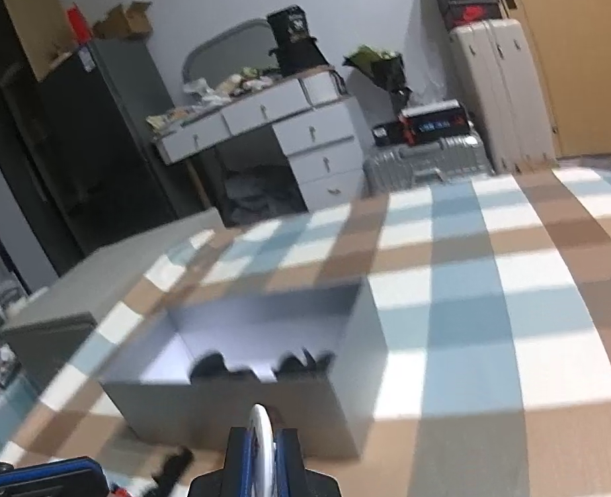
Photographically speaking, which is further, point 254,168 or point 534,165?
point 254,168

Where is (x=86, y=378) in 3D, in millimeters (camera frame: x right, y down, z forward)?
(-261, 146, 417)

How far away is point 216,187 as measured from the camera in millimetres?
2258

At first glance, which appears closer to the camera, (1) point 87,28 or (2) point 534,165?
(2) point 534,165

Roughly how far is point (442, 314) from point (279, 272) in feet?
0.776

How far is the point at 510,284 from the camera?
30.9 centimetres

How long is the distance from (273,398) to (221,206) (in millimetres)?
2097

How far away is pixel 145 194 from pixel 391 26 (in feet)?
5.124

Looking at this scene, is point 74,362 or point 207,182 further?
point 207,182

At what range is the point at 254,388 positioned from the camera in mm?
200

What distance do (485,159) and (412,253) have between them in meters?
1.147

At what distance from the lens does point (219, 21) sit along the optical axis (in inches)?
79.89

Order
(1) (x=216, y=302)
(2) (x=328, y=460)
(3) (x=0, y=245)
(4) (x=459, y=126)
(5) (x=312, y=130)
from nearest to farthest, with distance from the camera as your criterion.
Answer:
(2) (x=328, y=460) < (1) (x=216, y=302) < (4) (x=459, y=126) < (5) (x=312, y=130) < (3) (x=0, y=245)

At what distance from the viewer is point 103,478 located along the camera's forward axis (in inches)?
5.36

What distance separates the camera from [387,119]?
6.568ft

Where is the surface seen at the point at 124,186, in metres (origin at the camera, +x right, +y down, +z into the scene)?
(-0.980, -0.375, 2.093)

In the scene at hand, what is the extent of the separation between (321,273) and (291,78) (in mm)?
1438

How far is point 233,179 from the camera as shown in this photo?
2.182 metres

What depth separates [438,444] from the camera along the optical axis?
195 mm

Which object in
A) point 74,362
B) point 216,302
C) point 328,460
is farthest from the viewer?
point 74,362

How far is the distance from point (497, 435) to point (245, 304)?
198 millimetres

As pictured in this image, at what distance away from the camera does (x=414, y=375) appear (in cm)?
25.3

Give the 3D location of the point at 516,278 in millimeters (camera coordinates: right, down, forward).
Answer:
(179, 18, 313)
